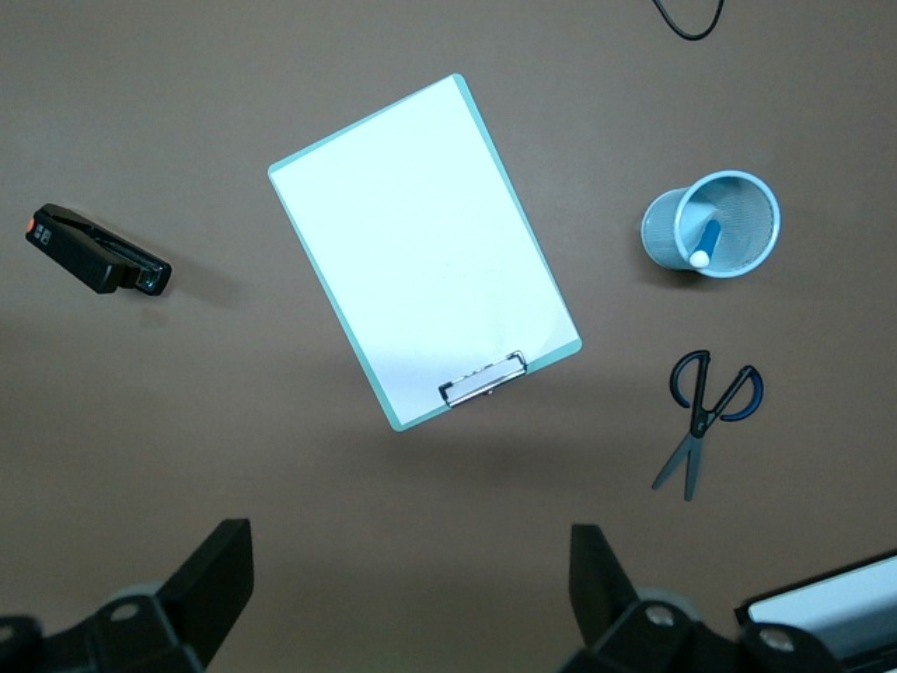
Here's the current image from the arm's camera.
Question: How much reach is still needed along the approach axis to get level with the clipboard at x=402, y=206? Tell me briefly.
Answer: 41.4 cm more.

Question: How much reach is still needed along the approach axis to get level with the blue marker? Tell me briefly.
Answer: 28.9 cm more.

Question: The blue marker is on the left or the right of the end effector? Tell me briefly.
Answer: That's right.

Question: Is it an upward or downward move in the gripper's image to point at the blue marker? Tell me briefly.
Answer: Shift up, then it points at the blue marker.

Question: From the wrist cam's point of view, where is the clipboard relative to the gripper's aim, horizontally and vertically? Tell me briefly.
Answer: Correction is 3.5 cm left and 14.9 cm up.

